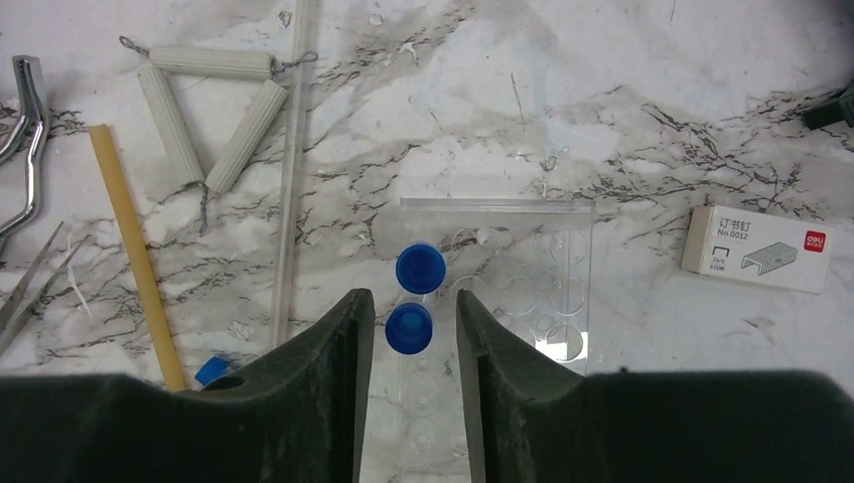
the staple box width across ... 3.0 cm
depth to the staple box ... 18.6 cm
Distance (the clay triangle near (201, 121), the blue-capped tube near (410, 328)) ... 15.2 cm
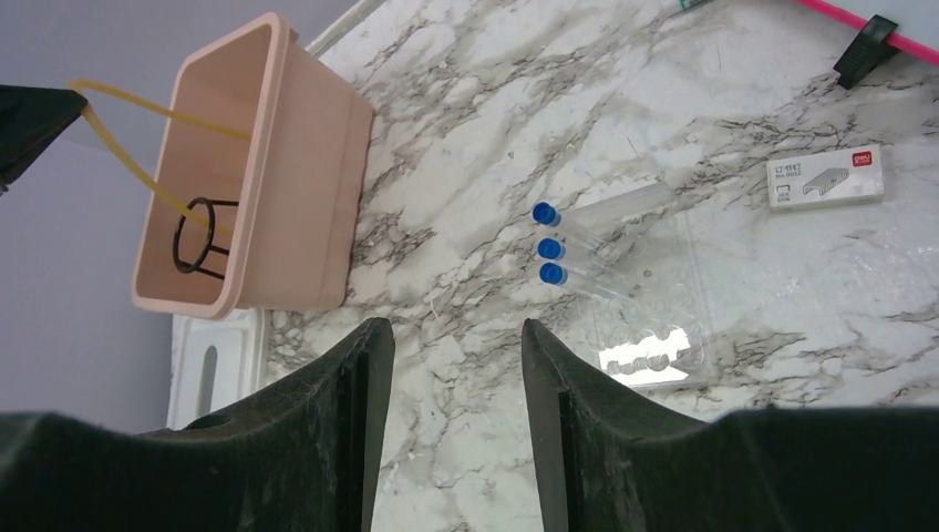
the small staple box width across ... 3.2 cm
depth to the small staple box ... 28.0 cm
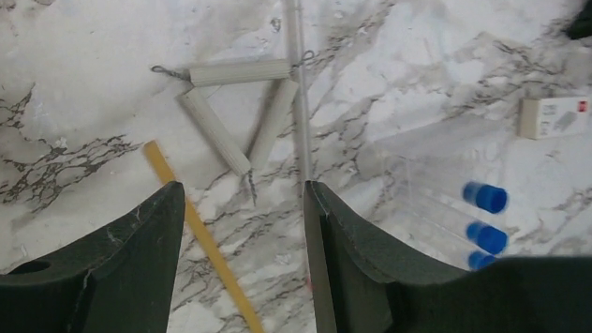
the small white box width across ... 3.0 cm
depth to the small white box ... 30.2 cm
